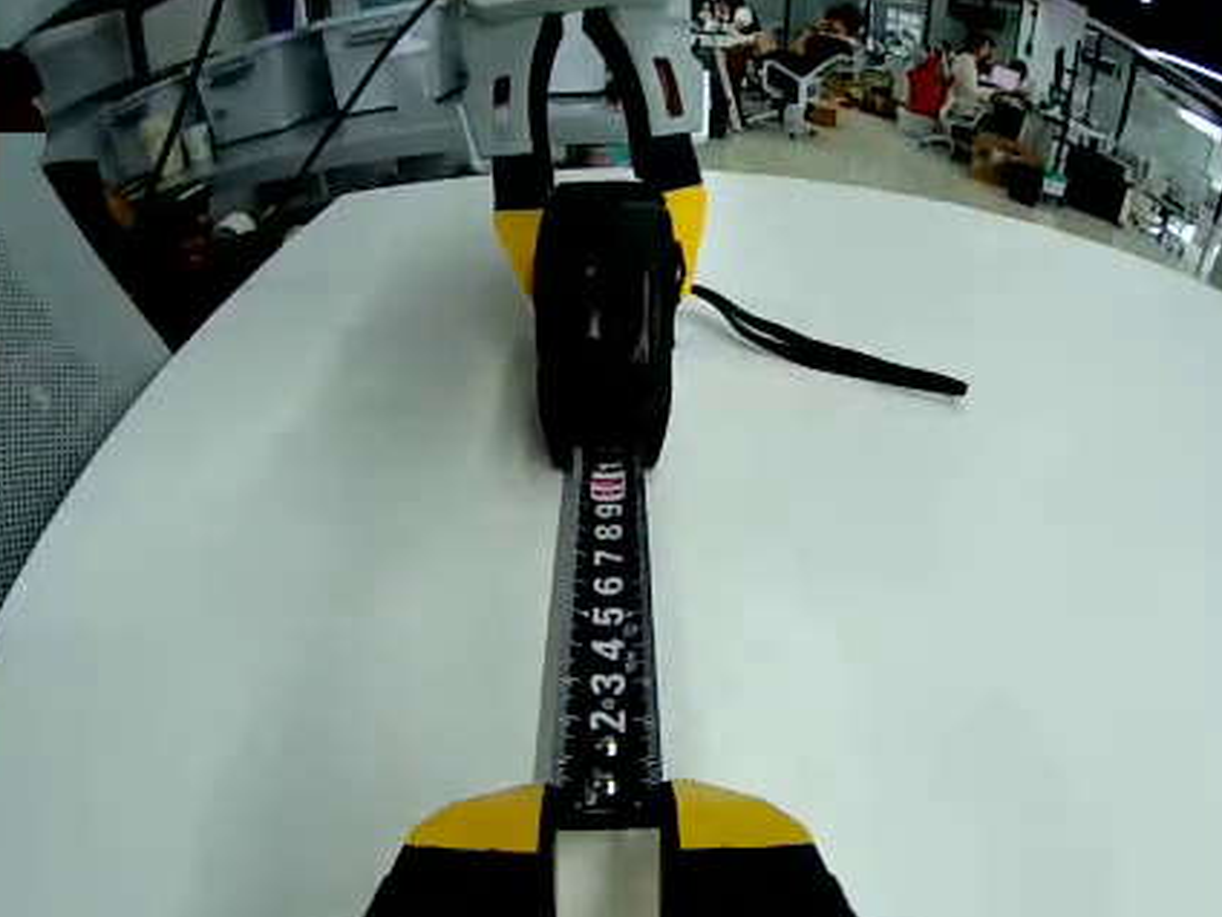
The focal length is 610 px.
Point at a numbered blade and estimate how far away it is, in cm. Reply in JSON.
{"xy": [609, 739], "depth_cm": 13.0}
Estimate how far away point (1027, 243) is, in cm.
42.9
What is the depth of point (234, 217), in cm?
86.1
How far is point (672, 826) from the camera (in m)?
0.088
